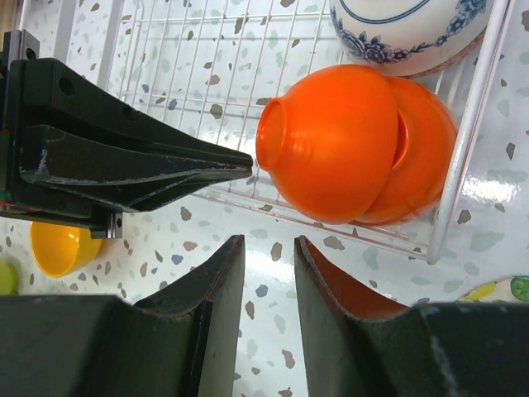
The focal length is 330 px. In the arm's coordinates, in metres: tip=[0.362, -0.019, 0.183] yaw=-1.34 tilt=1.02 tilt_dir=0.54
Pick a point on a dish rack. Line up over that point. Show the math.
Dish rack: at (470, 124)
Spot straight below the gripper: (353, 234)
Gap right in the picture ≈ 0.085 m
Gap up in the picture ≈ 0.052 m
Picture right, in the arm's axes = (cos(yaw), sin(yaw)) = (cos(-1.34), sin(-1.34)) = (0.229, -0.973)
Picture up, in the arm's axes = (-sin(yaw), cos(yaw)) = (0.973, 0.229)
Move = gap right × picture right + gap up × picture up = 0.085 × (0.229, -0.973) + 0.052 × (0.973, 0.229) = (0.070, -0.071) m
Goal = tip + move = (0.362, -0.019) + (0.070, -0.071) = (0.432, -0.090) m
Distance to move = √(0.070² + (-0.071)²) = 0.100 m
Lined up before the move (within 0.02 m)? 0.100 ≥ 0.02, so no
